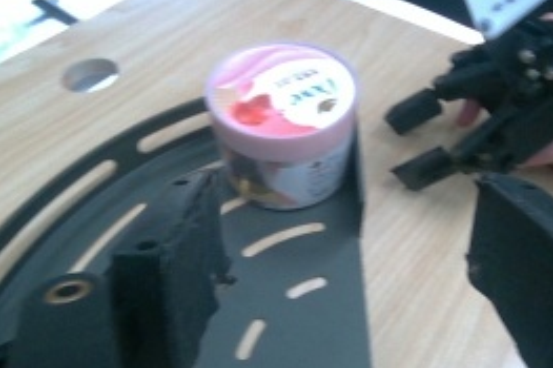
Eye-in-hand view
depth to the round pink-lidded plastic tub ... 0.284m
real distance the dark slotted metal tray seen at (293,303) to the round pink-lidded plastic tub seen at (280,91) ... 0.129m
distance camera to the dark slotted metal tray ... 0.271m
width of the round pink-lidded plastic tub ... 0.086m
